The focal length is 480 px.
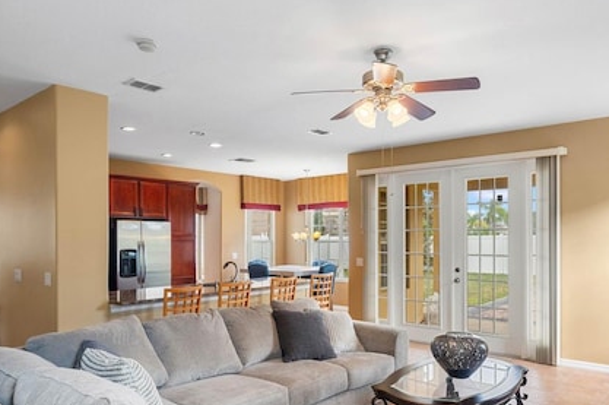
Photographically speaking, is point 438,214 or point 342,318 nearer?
point 342,318

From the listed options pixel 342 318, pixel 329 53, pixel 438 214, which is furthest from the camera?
pixel 438 214

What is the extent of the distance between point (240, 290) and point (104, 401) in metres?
3.44

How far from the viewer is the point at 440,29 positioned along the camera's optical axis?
293 cm

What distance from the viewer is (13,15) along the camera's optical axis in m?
2.81

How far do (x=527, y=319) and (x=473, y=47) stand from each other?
11.4 feet

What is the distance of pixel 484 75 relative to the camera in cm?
369

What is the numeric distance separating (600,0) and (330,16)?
143 cm

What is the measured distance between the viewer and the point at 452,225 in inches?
237

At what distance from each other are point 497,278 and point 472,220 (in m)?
0.77

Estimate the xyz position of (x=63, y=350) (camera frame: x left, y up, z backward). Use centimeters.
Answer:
(132, -81, -261)

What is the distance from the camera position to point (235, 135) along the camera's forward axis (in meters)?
5.94

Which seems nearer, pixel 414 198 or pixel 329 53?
pixel 329 53

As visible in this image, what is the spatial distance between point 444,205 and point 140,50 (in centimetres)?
417

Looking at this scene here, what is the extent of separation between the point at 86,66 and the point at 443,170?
427 cm

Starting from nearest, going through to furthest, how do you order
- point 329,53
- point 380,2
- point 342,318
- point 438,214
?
point 380,2 < point 329,53 < point 342,318 < point 438,214

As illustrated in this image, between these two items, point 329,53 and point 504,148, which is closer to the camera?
point 329,53

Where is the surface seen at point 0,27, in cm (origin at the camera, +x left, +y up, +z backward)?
(179, 103, -296)

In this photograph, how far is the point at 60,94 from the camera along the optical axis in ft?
13.1

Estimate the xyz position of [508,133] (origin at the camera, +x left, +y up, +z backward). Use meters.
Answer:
(-2.40, 0.80, -5.62)

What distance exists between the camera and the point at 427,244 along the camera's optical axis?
6.27m

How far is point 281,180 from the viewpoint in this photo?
1046cm

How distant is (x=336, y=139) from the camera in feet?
20.3
